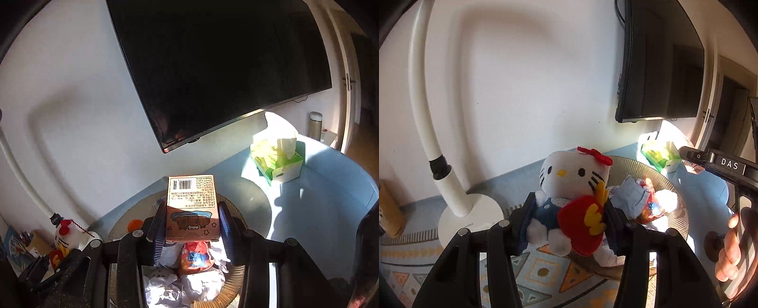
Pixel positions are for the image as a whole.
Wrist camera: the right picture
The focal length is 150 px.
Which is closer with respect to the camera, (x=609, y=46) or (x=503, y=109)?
(x=503, y=109)

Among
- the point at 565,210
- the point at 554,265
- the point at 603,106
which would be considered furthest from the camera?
the point at 603,106

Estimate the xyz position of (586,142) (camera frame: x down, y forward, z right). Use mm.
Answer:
(-46, 424, 58)

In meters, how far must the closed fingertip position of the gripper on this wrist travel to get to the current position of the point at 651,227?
0.170

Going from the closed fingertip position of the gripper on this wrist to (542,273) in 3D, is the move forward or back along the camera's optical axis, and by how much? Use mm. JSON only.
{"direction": "forward", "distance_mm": 46}

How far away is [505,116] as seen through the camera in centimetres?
26.7

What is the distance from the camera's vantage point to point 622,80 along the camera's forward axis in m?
0.252

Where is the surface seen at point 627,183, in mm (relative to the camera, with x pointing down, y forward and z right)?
(41, 217, 97)

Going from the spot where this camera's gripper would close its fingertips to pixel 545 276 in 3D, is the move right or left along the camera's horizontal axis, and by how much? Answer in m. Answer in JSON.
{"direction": "left", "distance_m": 0.033}

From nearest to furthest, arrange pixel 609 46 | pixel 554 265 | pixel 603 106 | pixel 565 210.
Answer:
pixel 565 210 → pixel 554 265 → pixel 609 46 → pixel 603 106

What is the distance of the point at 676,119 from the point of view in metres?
0.713

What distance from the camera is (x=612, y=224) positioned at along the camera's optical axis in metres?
0.078

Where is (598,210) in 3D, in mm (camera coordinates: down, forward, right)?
(34, 88, 21)

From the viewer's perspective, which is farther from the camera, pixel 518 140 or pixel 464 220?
pixel 518 140

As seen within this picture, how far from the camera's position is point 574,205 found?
84mm

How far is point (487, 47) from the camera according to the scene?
17.3 centimetres

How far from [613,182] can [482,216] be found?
299 millimetres

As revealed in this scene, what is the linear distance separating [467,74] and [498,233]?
26.2 centimetres

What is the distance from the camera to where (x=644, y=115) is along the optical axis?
1.068 feet

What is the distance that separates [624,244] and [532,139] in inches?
11.79

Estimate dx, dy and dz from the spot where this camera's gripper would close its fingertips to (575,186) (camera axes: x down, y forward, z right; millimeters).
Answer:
(-16, -35, 6)

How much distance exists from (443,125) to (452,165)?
0.092 m

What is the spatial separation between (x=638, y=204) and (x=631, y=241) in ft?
0.513

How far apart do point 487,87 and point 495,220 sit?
0.815ft

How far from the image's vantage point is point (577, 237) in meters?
0.079

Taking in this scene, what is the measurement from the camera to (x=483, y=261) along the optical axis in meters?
0.172

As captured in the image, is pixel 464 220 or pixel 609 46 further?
pixel 609 46
